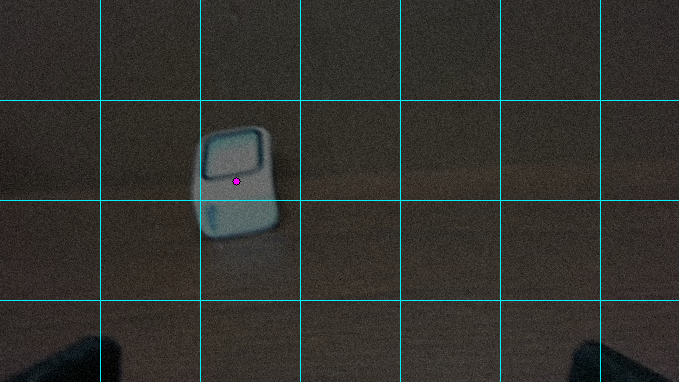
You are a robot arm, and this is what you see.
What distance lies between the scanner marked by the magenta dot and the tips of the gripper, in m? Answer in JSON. {"estimate_m": 0.439}
